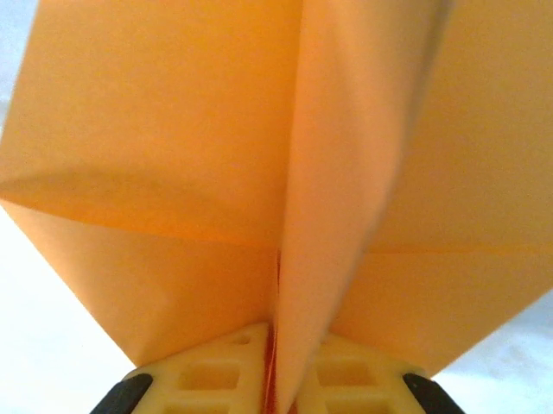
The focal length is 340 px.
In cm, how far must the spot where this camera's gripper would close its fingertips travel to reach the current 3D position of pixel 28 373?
9.8

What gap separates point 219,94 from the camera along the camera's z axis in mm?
75

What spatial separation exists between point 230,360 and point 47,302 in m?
0.074

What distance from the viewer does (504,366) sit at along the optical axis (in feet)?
0.284

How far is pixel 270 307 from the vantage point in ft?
0.254

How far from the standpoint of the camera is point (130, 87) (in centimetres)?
7.6

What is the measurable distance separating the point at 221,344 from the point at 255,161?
0.042m

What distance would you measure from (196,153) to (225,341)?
43 millimetres

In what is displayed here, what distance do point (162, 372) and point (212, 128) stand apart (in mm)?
52

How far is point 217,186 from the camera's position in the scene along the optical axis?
76mm

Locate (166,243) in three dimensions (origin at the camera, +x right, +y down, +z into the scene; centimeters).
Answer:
(-2.2, 0.7, 6.8)

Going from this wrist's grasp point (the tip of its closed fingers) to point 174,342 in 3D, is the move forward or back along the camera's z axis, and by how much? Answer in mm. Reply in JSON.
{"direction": "back", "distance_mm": 18}

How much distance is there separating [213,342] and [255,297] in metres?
0.014

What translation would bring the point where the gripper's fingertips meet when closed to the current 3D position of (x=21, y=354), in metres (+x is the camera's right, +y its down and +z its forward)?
(-0.091, 0.016, 0.026)

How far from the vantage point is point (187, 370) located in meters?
0.067

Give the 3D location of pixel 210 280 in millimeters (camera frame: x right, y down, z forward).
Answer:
(-14, 15, 72)

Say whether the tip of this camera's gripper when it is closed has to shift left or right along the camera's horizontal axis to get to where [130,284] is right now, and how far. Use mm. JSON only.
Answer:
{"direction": "left", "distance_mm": 30}

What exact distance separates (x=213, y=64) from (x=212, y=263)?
0.043m

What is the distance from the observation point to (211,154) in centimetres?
7.7

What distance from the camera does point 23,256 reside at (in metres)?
0.103

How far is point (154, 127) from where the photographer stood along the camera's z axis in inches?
3.02

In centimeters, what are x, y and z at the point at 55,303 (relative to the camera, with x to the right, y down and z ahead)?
(-7.0, 2.9, 10.7)

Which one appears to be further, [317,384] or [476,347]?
[476,347]

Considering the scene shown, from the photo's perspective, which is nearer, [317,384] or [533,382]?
[317,384]
